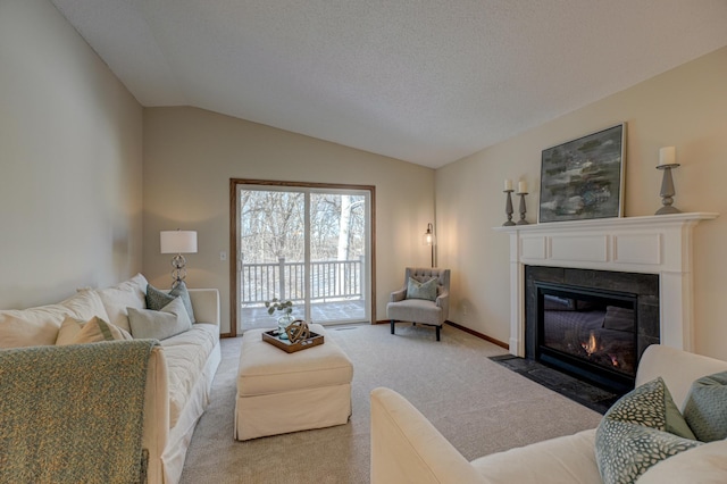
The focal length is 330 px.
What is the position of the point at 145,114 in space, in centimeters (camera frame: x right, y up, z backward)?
(-275, 161, -411)

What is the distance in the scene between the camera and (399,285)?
513 cm

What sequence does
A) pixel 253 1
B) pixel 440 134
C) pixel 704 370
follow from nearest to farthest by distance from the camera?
pixel 704 370
pixel 253 1
pixel 440 134

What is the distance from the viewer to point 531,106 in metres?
3.02

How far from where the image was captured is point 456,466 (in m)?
0.78

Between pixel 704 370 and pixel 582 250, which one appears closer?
pixel 704 370

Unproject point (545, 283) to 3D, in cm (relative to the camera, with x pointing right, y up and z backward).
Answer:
(184, -42, -328)

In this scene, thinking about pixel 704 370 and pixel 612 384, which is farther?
pixel 612 384

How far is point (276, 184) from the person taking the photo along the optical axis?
4531mm

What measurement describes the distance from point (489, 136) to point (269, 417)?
3.56 meters

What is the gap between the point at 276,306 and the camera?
260 centimetres

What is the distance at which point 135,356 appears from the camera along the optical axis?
50.7 inches

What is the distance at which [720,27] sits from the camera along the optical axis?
1928 millimetres

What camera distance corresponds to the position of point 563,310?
3.16 meters

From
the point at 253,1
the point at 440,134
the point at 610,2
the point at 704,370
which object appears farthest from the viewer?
the point at 440,134

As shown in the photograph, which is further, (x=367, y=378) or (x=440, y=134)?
(x=440, y=134)

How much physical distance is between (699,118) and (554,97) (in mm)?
969

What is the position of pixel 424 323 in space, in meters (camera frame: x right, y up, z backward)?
(0.78, -1.04, -4.16)

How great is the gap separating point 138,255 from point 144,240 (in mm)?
235

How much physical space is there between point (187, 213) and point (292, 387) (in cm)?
307

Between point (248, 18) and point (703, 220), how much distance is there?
11.4 ft

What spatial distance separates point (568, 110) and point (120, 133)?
14.8ft

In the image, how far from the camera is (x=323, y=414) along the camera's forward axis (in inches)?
85.8
